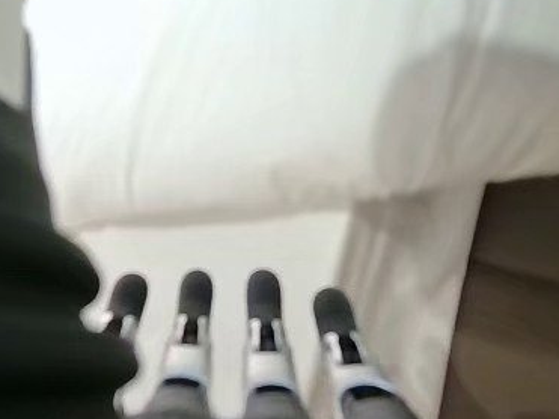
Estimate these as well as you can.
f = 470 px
<question>Depth ordering question: point 398,223 in front of point 496,12 relative to the camera?</question>
<answer>No.</answer>
<question>Can you tell how far point 400,104 is from the camera? Measure in centimetres.</question>
<answer>34.8</answer>
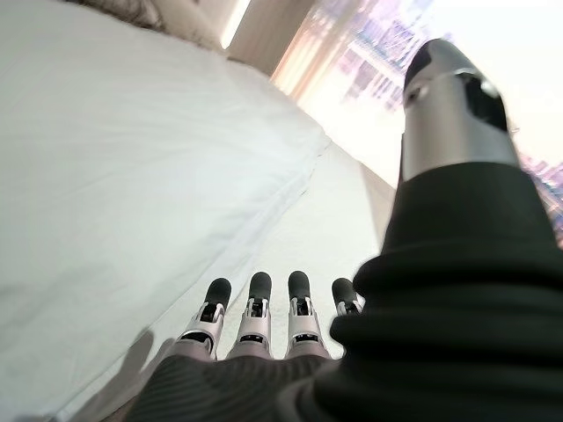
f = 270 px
<question>Depth ordering question: point 179,321 in front of point 369,245 relative to the camera?</question>
<answer>Yes.</answer>
<question>Can you tell how far point 303,280 is from the camera? Measure in centimetres.</question>
<answer>14.5</answer>
